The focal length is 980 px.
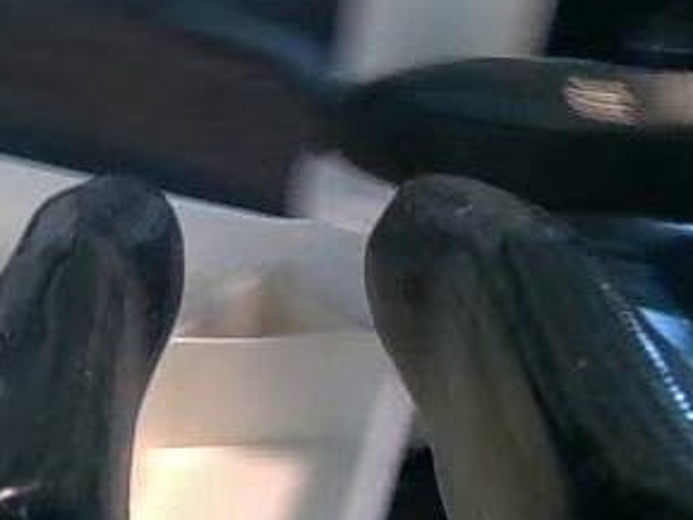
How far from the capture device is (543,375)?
69 millimetres

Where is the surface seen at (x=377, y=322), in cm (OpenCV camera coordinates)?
(0.3, 0.7, 10.7)

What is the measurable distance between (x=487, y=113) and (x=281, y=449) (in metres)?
0.081

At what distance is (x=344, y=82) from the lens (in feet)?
0.590

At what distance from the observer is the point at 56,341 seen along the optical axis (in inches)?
2.65

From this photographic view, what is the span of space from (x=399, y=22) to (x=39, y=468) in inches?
5.02

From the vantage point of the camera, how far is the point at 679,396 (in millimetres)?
67

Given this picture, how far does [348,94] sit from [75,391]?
0.383 feet

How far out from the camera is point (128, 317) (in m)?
0.077

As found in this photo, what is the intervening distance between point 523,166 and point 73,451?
114 millimetres

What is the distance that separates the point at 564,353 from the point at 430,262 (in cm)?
2.1

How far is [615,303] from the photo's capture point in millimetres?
74

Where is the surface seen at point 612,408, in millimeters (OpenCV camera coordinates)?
(17, 9, 66)

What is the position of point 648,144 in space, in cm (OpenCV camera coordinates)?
(4.7, -1.9, 16.1)

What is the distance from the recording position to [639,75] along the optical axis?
163 millimetres

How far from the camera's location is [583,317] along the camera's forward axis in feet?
0.233

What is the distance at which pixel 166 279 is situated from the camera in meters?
0.093
